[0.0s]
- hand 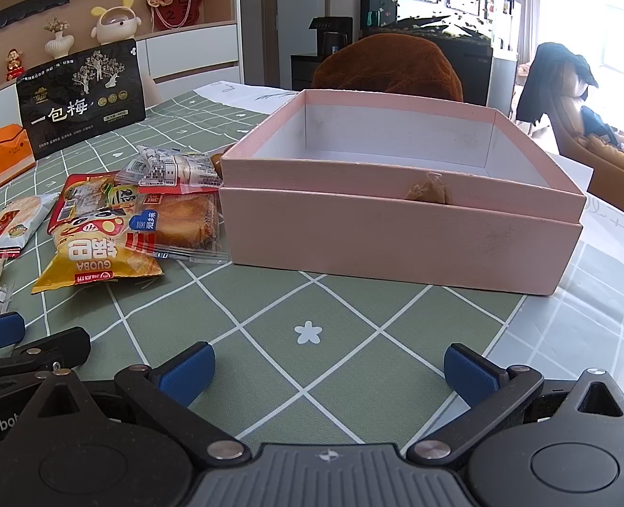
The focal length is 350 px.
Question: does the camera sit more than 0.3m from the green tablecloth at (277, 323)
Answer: No.

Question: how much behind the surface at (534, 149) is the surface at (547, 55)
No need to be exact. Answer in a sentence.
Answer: From the camera, the surface at (547, 55) is more distant than the surface at (534, 149) by 1.08m.

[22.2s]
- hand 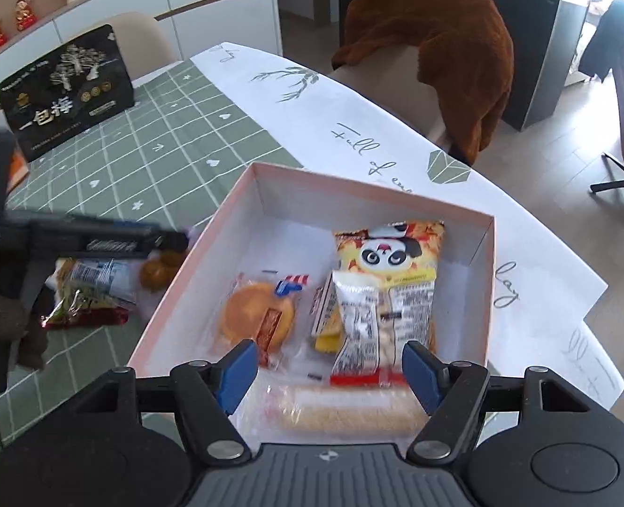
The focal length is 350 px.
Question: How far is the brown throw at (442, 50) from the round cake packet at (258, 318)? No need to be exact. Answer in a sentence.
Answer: The vector from the brown throw at (442, 50) to the round cake packet at (258, 318) has a length of 0.78m.

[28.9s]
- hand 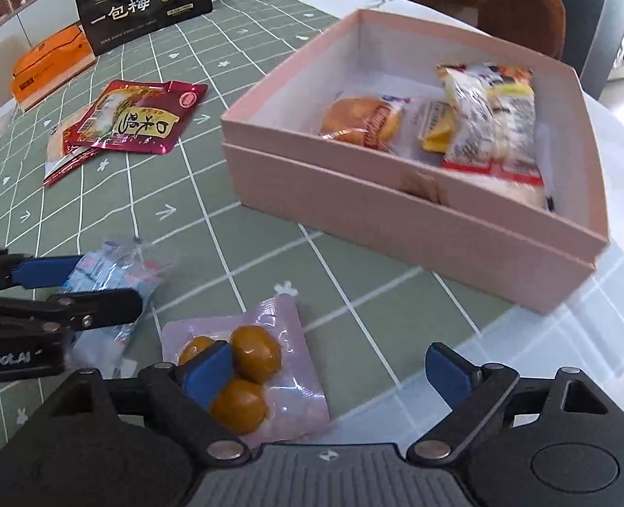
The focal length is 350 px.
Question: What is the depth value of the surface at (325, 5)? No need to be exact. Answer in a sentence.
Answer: In this image, the depth of the surface at (325, 5) is roughly 0.44m.

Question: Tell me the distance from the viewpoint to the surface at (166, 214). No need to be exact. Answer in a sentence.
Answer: In camera coordinates, the surface at (166, 214) has a depth of 0.23m.

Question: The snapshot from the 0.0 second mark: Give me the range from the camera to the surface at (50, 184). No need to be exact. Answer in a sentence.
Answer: The picture puts the surface at (50, 184) at a depth of 0.35m.

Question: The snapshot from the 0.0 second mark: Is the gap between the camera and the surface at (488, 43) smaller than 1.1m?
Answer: No.

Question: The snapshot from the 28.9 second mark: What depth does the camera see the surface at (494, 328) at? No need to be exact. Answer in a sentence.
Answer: The surface at (494, 328) has a depth from the camera of 0.16m.

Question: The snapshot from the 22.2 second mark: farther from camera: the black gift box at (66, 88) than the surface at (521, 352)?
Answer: Yes.

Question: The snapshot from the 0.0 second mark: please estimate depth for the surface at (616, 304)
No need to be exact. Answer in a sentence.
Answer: The surface at (616, 304) lies at roughly 0.17m from the camera.

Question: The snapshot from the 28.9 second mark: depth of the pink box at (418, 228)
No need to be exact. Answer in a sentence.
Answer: The camera is separated from the pink box at (418, 228) by 0.16m.

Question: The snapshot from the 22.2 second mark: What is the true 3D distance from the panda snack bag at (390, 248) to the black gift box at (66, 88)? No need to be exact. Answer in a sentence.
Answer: The vector from the panda snack bag at (390, 248) to the black gift box at (66, 88) has a length of 0.57m.

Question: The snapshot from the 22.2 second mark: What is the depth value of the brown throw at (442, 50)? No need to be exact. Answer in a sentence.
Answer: From the lens, the brown throw at (442, 50) is about 0.69m away.

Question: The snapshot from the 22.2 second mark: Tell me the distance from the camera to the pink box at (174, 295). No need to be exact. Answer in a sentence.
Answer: The pink box at (174, 295) sits 0.22m from the camera.

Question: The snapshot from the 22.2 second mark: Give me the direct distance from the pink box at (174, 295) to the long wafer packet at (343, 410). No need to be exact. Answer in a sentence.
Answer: The distance separating the pink box at (174, 295) and the long wafer packet at (343, 410) is roughly 0.13m.

